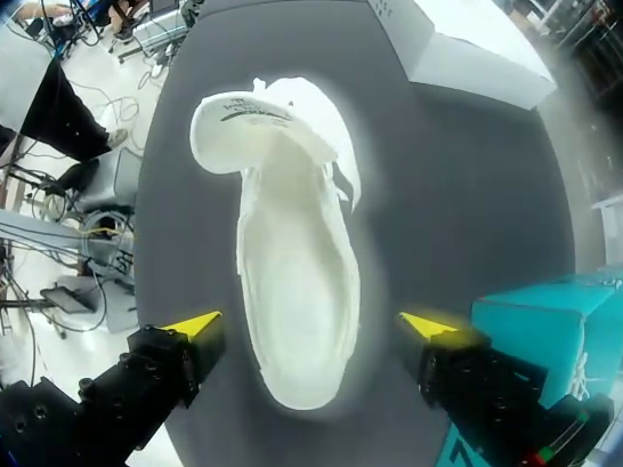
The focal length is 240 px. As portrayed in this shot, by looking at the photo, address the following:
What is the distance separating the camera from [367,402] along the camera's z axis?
0.718 feet

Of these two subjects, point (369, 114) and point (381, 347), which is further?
point (369, 114)

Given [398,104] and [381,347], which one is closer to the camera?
[381,347]

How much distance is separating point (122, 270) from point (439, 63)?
121.5 cm

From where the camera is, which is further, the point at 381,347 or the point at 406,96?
the point at 406,96

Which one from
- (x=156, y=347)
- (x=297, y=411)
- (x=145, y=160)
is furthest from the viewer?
(x=145, y=160)

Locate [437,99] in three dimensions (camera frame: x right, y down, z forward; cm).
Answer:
(17.7, -18.7, 26.7)

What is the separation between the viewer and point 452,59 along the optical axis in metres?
0.212

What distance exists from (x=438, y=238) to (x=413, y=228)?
0.033 m

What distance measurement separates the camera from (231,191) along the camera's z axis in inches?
9.81

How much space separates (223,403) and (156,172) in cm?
29.3

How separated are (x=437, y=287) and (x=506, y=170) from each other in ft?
0.678

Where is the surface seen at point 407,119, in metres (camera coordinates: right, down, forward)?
(0.121, -0.143, 0.262)

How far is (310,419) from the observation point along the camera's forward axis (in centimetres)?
21.6

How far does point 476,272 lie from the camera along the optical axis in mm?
238

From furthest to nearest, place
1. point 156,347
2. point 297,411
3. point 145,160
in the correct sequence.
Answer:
point 145,160 → point 297,411 → point 156,347

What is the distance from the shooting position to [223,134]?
106mm

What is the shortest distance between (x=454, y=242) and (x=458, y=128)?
159 mm

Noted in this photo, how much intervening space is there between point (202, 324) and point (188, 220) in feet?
0.623

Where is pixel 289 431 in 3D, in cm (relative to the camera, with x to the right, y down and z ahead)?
(-2.7, 23.3, 21.3)

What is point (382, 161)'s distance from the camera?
0.832ft

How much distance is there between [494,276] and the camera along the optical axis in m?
0.237

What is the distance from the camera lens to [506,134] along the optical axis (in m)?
0.264
